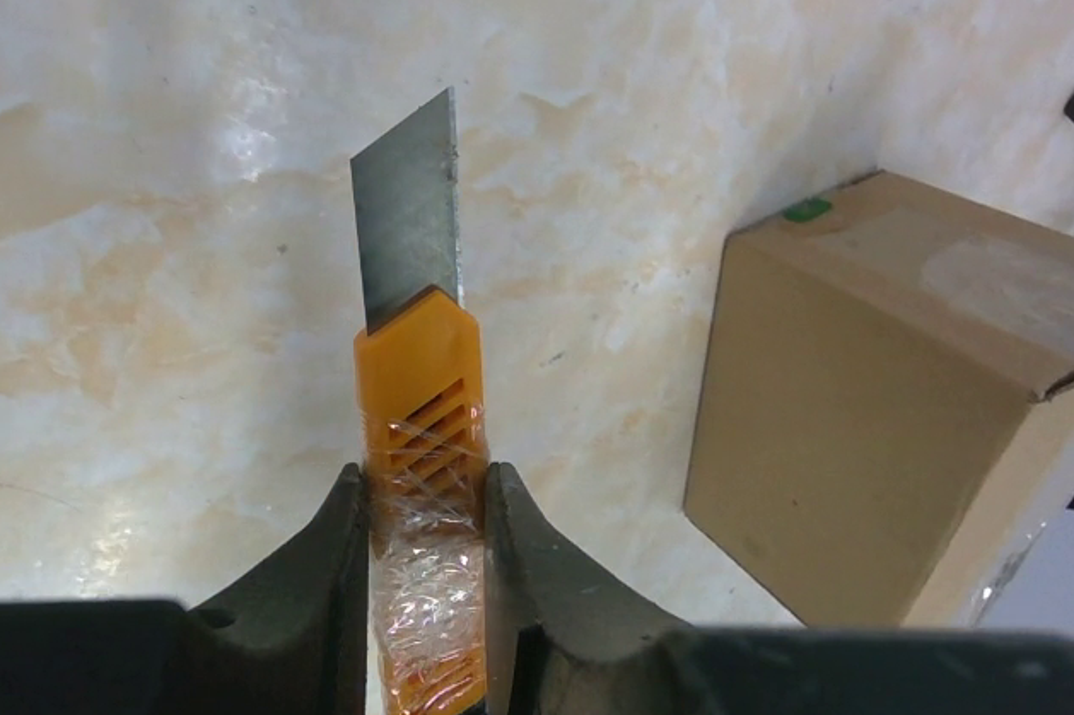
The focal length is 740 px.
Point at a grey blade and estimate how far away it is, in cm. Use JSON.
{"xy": [403, 168], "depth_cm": 12.5}
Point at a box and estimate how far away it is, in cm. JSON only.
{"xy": [926, 369], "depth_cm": 23.5}
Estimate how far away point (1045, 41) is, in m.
0.339
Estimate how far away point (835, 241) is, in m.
0.279
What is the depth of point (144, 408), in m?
0.197
